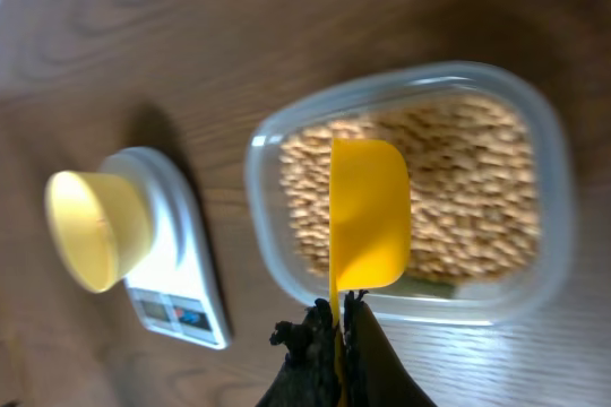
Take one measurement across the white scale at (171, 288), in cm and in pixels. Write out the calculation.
True size: about 21.9 cm
Edges: (137, 147), (185, 339)
Size in the image = sqrt((185 - 137)^2 + (339 - 147)^2) = 198 px
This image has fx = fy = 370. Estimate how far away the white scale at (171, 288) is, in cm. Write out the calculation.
Depth = focal length * true size / size in the image = 370 * 21.9 / 198 = 40.9 cm
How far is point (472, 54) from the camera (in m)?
0.205
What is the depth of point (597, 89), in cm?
17.8
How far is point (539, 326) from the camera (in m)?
0.218
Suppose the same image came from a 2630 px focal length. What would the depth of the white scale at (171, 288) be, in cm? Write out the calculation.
Depth = focal length * true size / size in the image = 2630 * 21.9 / 198 = 290.9 cm
